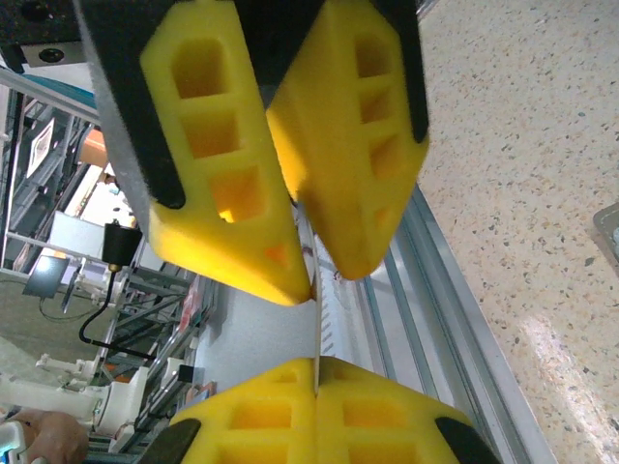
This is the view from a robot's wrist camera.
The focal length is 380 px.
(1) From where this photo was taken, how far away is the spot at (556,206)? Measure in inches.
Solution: About 8.3 inches from the camera.
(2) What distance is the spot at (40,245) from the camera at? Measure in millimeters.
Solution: Maybe 3507 millimeters.
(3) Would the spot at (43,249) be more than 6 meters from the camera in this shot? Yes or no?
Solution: no
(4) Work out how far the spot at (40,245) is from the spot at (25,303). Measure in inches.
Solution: Estimated: 31.7 inches.
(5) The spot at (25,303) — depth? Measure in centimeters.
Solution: 291.0 centimeters or so.
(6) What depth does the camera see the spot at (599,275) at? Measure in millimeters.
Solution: 180 millimeters from the camera.
